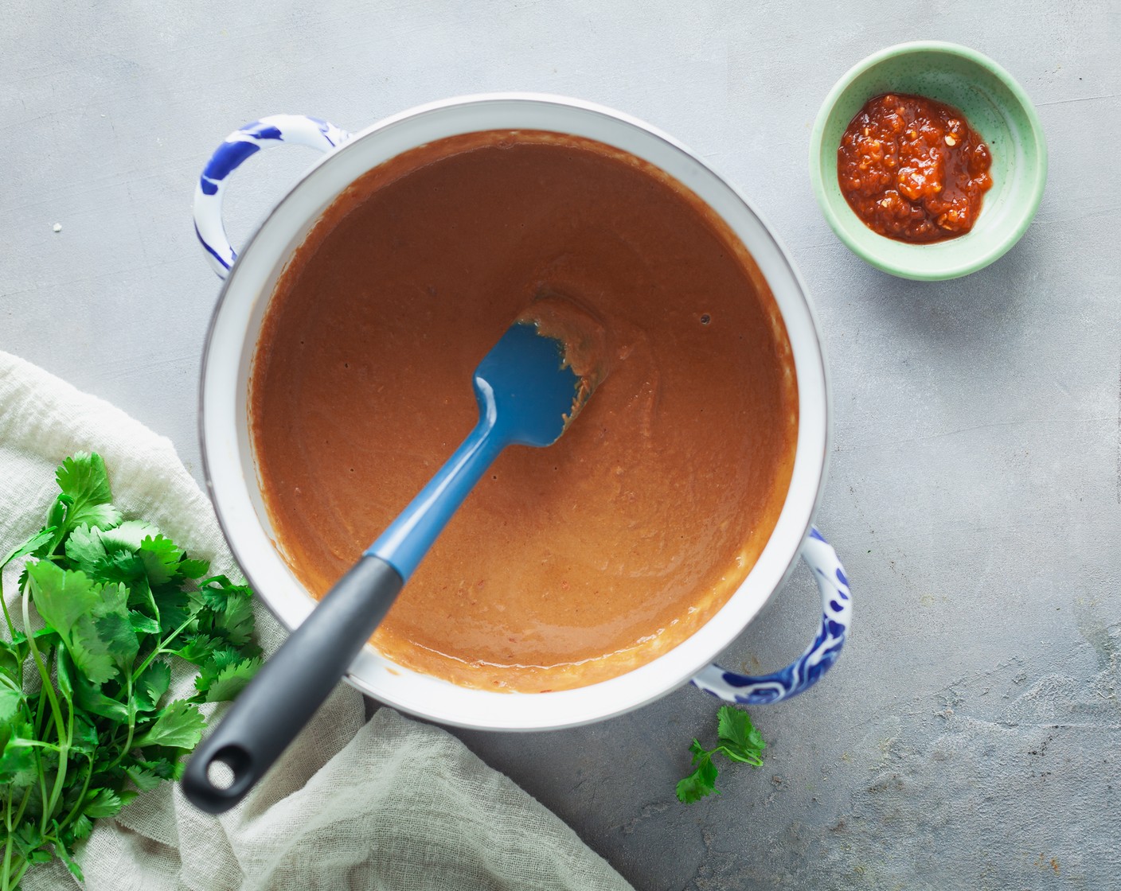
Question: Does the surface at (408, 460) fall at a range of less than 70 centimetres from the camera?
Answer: Yes

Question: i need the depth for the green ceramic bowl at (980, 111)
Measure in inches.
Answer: 23.0 inches

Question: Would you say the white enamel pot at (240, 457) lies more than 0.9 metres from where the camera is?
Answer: No

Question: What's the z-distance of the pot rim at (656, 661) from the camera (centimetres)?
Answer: 52.4 centimetres

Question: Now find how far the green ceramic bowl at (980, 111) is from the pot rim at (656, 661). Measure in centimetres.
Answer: 29.4 centimetres

